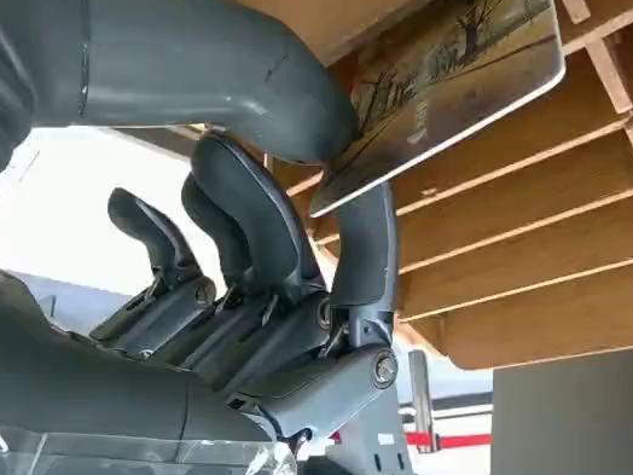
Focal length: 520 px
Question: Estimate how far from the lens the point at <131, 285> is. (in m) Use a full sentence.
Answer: The distance between the lens and the point at <131, 285> is 0.492 metres.

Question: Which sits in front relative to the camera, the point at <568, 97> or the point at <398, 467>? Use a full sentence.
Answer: Of the point at <568, 97> and the point at <398, 467>, the shallower in depth is the point at <568, 97>.

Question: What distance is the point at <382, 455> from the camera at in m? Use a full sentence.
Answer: Along the camera's viewing axis, the point at <382, 455> is 1.450 metres out.

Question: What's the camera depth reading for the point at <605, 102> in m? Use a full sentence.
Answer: Relative to the camera, the point at <605, 102> sits at a depth of 0.124 metres.

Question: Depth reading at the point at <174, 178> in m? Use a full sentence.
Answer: Looking through the camera, the point at <174, 178> is about 0.293 metres away.

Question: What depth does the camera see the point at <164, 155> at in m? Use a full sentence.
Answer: The distance between the lens and the point at <164, 155> is 0.269 metres.

